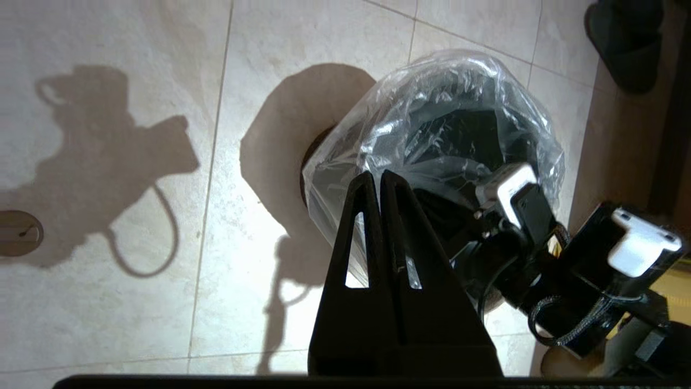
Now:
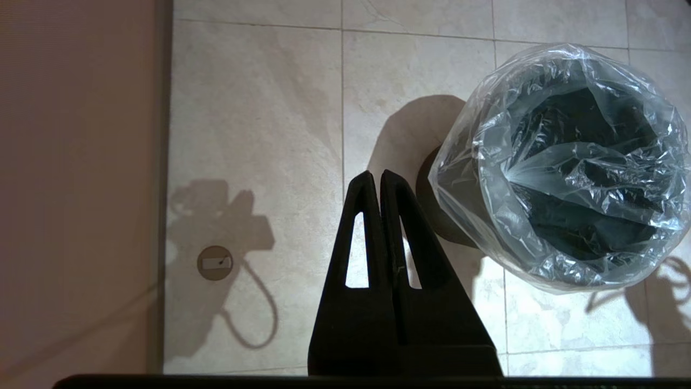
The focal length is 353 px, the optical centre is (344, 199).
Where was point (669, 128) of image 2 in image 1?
[551, 171]
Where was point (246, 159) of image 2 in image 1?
[76, 99]
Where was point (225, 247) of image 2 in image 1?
[31, 213]
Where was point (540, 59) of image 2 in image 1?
[457, 65]
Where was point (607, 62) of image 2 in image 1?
[519, 89]
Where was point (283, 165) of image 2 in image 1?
[132, 117]
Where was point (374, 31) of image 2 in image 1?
out of view
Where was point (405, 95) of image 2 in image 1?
[305, 59]
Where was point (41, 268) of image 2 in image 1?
out of view
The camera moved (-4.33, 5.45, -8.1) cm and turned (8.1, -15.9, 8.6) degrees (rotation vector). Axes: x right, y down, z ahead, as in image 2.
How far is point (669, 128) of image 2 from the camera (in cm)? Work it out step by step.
Same point in image 1: (551, 171)
Lens distortion: small
Without the rotation = (551, 171) rotated by (-8.1, 15.9, -8.6) degrees = (705, 174)
Shift in y = 174 - 128 = 46 px
Pixels from centre = 174 - 199 = -25 px
Depth = (focal length × move down - pixels from centre × move ahead) / shift = (353 × 5.45 - (-25) × (-8.1)) / 46 = (1923.85 - 202.5) / 46 = 1721.35 / 46 = 37.4 cm
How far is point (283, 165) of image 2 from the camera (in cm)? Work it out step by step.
Same point in image 1: (132, 117)
Lens distortion: small
Without the rotation = (132, 117) rotated by (-8.1, 15.9, -8.6) degrees = (246, 196)
Shift in x = 246 - 283 = -37 px
Pixels from centre = 246 - 344 = -98 px
Depth = (focal length × move right - pixels from centre × move ahead) / shift = (353 × (-4.33) - (-98) × (-8.1)) / (-37) = (-1528.49 - 793.8) / (-37) = -2322.29 / (-37) = 62.8 cm
